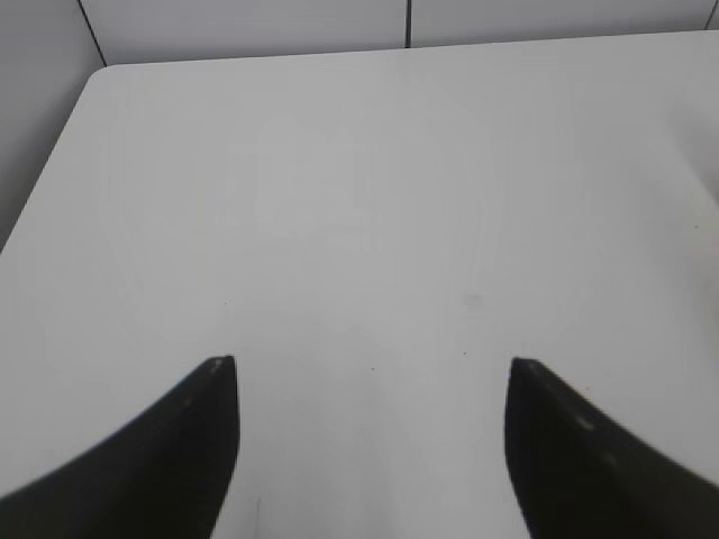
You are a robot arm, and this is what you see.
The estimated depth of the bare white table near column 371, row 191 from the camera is 0.493 meters.
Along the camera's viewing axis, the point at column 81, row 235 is 0.471 meters out.
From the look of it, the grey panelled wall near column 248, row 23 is 0.657 meters from the camera.
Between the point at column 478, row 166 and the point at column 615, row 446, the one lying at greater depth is the point at column 478, row 166.
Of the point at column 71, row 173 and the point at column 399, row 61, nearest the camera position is the point at column 71, row 173.
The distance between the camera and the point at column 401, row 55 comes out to 0.647 meters.
